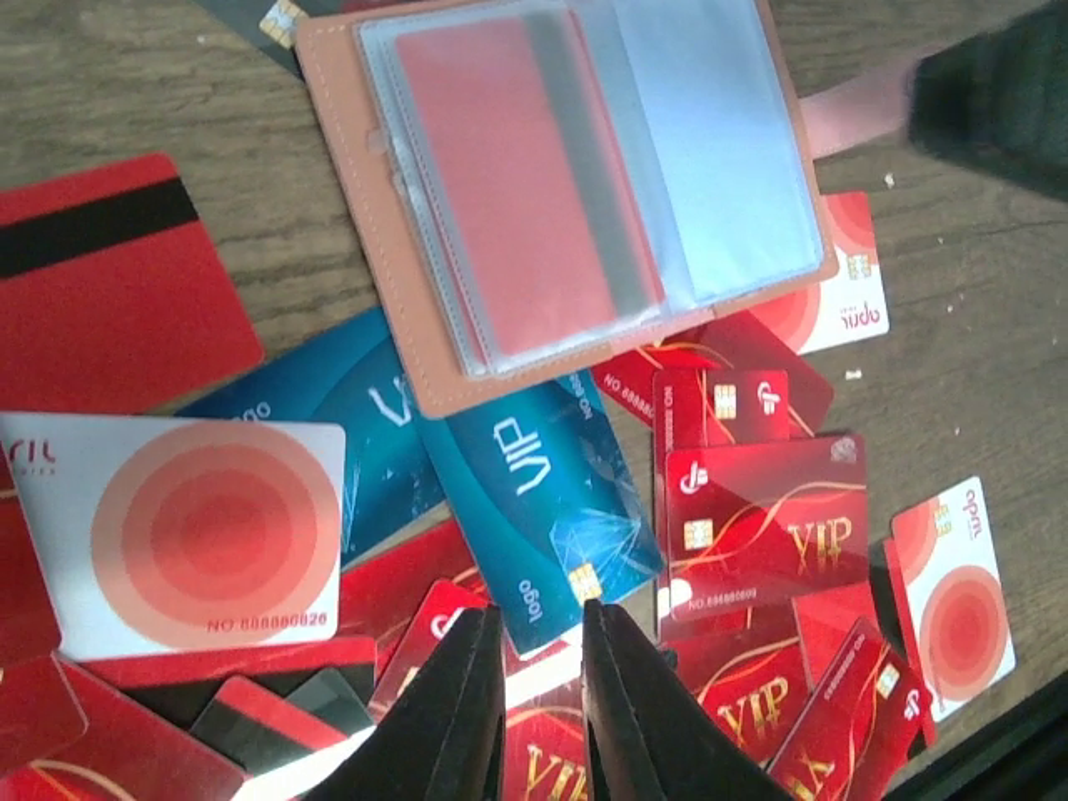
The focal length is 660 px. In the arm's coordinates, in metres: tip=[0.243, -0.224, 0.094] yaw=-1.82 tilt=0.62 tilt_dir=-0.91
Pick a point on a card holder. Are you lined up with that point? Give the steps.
Card holder: pixel (327, 49)
Going straight down, the gripper lands at: (414, 550)
Offset right in the picture ≈ -0.023 m
Offset up in the picture ≈ 0.128 m
Picture right, in the arm's axes = (cos(yaw), sin(yaw)) = (cos(-1.82), sin(-1.82)) = (-0.247, -0.969)
Picture up, in the arm's axes = (-sin(yaw), cos(yaw)) = (0.969, -0.247)
Move = offset right × picture right + offset up × picture up = -0.023 × (-0.247, -0.969) + 0.128 × (0.969, -0.247) = (0.130, -0.009) m
New position = tip + move = (0.243, -0.224) + (0.130, -0.009) = (0.373, -0.233) m
Distance to move = √(0.130² + (-0.009)²) = 0.130 m
Lined up (within 0.02 m)? 0.130 ≥ 0.02, so no
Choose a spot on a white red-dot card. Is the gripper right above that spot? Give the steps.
White red-dot card: pixel (187, 534)
Going straight down, the gripper lands at: (414, 550)
Offset right in the picture ≈ -0.054 m
Offset up in the picture ≈ 0.008 m
Picture right, in the arm's axes = (cos(yaw), sin(yaw)) = (cos(-1.82), sin(-1.82)) = (-0.247, -0.969)
Picture up, in the arm's axes = (-sin(yaw), cos(yaw)) = (0.969, -0.247)
Move = offset right × picture right + offset up × picture up = -0.054 × (-0.247, -0.969) + 0.008 × (0.969, -0.247) = (0.021, 0.050) m
New position = tip + move = (0.243, -0.224) + (0.021, 0.050) = (0.264, -0.174) m
Distance to move = √(0.021² + 0.050²) = 0.054 m
Lined up (within 0.02 m)? 0.054 ≥ 0.02, so no
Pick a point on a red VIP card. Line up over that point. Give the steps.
Red VIP card: pixel (105, 246)
Going straight down, the gripper lands at: (414, 550)
Offset right in the picture ≈ -0.071 m
Offset up in the picture ≈ 0.075 m
Picture right, in the arm's axes = (cos(yaw), sin(yaw)) = (cos(-1.82), sin(-1.82)) = (-0.247, -0.969)
Picture up, in the arm's axes = (-sin(yaw), cos(yaw)) = (0.969, -0.247)
Move = offset right × picture right + offset up × picture up = -0.071 × (-0.247, -0.969) + 0.075 × (0.969, -0.247) = (0.090, 0.050) m
New position = tip + move = (0.243, -0.224) + (0.090, 0.050) = (0.333, -0.174) m
Distance to move = √(0.090² + 0.050²) = 0.103 m
Already lined up (within 0.02 m)? 0.103 ≥ 0.02, so no
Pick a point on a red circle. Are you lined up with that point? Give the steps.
Red circle: pixel (965, 624)
Going straight down, the gripper lands at: (414, 550)
Offset right in the picture ≈ 0.224 m
Offset up in the picture ≈ -0.047 m
Picture right, in the arm's axes = (cos(yaw), sin(yaw)) = (cos(-1.82), sin(-1.82)) = (-0.247, -0.969)
Picture up, in the arm's axes = (-sin(yaw), cos(yaw)) = (0.969, -0.247)
Move = offset right × picture right + offset up × picture up = 0.224 × (-0.247, -0.969) + (-0.047) × (0.969, -0.247) = (-0.101, -0.205) m
New position = tip + move = (0.243, -0.224) + (-0.101, -0.205) = (0.142, -0.429) m
Distance to move = √((-0.101)² + (-0.205)²) = 0.229 m
Lined up (within 0.02 m)? 0.229 ≥ 0.02, so no
